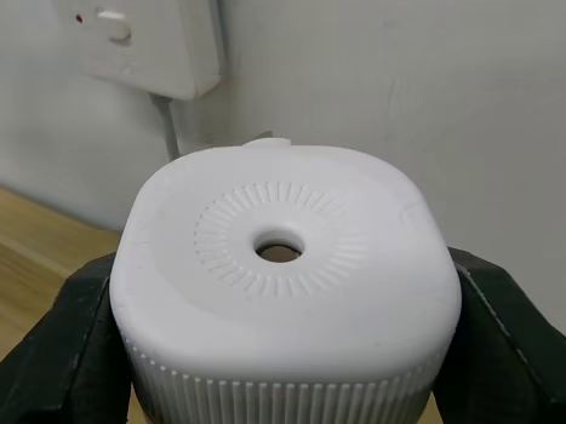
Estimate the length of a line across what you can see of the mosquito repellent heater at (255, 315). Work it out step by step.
True size ~ 5.1 cm
Edges: (115, 315), (458, 315)
Size in pixels = 458 - 115 = 343 px
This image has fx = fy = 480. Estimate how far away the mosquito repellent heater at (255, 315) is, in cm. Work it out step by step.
Distance from the camera = focal length * true size / size in pixels = 480 * 5.1 / 343 = 7.1 cm
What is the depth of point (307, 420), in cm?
6.7
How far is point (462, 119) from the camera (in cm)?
18.7
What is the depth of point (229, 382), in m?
0.064
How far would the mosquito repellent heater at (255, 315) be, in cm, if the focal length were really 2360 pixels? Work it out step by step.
Distance from the camera = focal length * true size / size in pixels = 2360 * 5.1 / 343 = 35.1 cm
